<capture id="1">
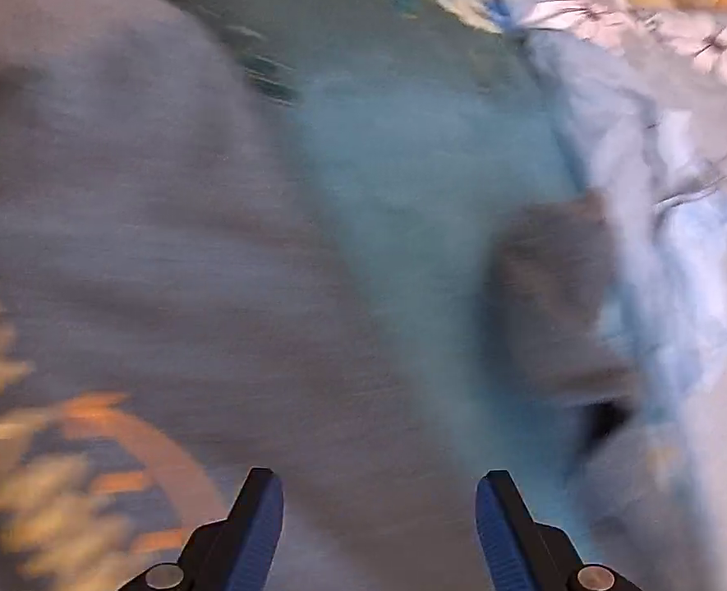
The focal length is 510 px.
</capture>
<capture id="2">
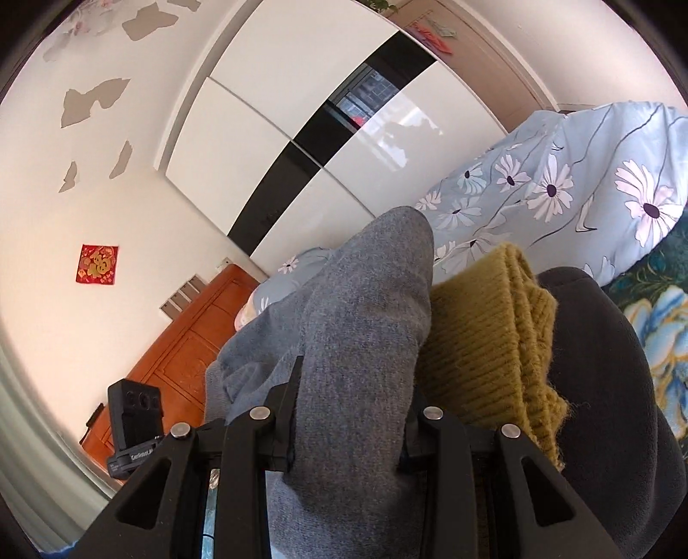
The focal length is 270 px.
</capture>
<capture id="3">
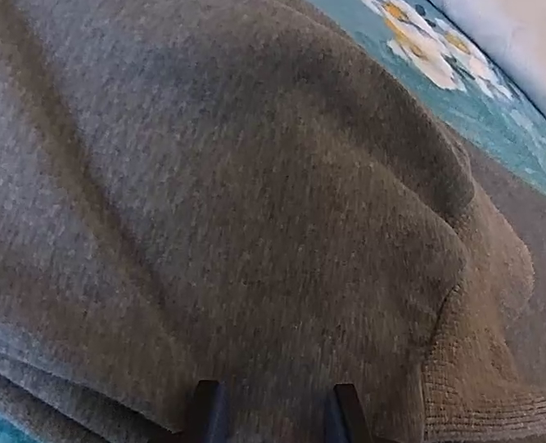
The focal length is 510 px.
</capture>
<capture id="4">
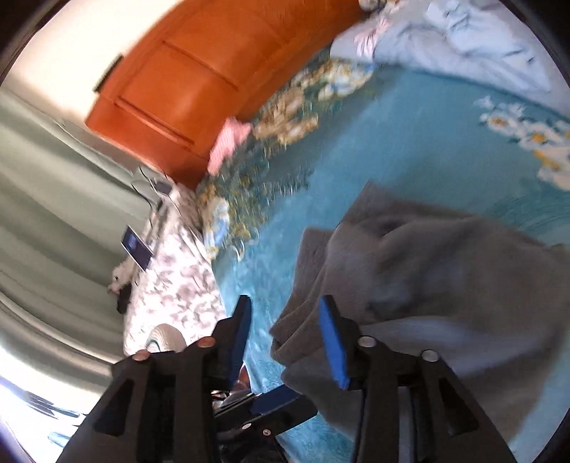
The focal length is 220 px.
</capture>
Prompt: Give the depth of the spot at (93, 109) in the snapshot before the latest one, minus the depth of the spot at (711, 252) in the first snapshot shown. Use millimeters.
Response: -278 millimetres

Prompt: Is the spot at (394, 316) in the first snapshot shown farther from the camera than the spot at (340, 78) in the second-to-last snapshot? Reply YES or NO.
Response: YES

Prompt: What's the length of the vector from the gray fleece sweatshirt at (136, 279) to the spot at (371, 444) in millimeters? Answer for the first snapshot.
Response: approximately 109 millimetres

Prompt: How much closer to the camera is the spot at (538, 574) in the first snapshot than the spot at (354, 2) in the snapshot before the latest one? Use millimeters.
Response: 262 millimetres

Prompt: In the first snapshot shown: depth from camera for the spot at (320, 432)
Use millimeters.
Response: approximately 181 millimetres

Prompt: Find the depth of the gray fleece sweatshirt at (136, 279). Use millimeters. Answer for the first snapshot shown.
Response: approximately 153 millimetres

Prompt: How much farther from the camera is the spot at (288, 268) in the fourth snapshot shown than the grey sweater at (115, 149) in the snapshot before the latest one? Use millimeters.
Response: 179 millimetres

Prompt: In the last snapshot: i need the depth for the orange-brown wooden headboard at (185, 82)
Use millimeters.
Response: approximately 554 millimetres

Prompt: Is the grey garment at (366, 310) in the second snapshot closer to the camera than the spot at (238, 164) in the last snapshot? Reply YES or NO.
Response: YES

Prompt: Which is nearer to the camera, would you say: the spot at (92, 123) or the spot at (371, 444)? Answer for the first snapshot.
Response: the spot at (92, 123)

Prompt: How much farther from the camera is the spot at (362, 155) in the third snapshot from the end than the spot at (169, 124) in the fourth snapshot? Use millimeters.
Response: 845 millimetres

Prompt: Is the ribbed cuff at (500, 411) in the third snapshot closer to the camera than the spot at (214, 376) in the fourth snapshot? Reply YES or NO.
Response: NO

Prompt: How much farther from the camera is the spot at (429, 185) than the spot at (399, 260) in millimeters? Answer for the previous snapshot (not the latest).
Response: approximately 22 millimetres

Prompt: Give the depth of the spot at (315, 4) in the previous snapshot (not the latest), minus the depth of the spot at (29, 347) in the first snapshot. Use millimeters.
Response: 178 millimetres

